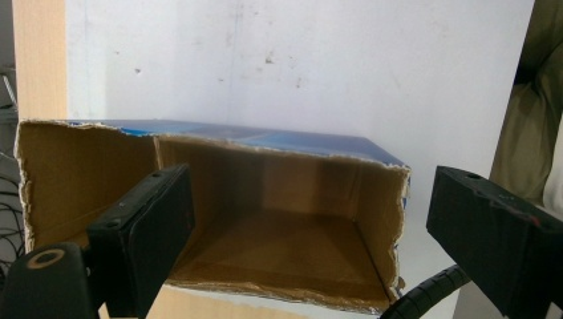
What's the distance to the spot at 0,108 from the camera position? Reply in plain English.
The range from the camera to the spot at 0,108 is 38 in.
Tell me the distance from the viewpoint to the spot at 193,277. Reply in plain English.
In this image, the depth of the spot at 193,277 is roughly 8 in.
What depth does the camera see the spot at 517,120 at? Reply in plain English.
The spot at 517,120 lies at roughly 16 in from the camera.
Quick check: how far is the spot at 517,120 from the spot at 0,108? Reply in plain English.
The spot at 0,108 lies at a distance from the spot at 517,120 of about 56 in.
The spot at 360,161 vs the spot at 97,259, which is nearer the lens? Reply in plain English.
Out of the spot at 360,161 and the spot at 97,259, closest to the camera is the spot at 97,259.
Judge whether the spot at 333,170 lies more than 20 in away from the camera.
nope
